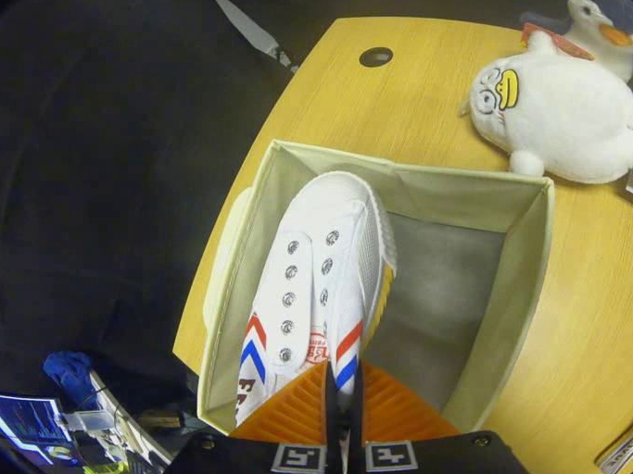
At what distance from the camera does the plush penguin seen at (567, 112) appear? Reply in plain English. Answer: Its depth is about 17.7 cm.
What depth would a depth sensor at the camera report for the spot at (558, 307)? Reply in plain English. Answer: Approximately 23.8 cm.
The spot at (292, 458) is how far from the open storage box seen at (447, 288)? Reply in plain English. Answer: Roughly 27.9 cm in a straight line.
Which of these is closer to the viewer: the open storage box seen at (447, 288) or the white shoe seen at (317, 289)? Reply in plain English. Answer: Looks like the white shoe.
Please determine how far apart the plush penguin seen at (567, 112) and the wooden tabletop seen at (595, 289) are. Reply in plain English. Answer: Approximately 21.4 cm.
